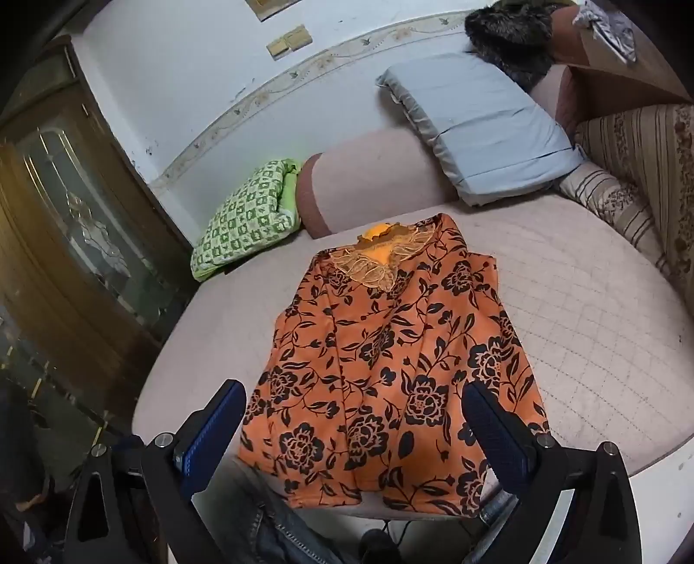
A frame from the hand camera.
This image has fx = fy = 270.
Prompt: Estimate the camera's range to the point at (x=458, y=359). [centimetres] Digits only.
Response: 31.5

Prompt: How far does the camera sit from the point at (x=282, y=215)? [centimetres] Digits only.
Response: 86.4

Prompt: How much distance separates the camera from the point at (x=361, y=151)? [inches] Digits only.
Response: 30.5

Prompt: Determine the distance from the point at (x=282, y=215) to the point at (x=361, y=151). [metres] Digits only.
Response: 0.332

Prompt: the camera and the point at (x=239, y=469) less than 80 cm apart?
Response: Yes.

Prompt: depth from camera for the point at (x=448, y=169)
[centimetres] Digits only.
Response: 57.6

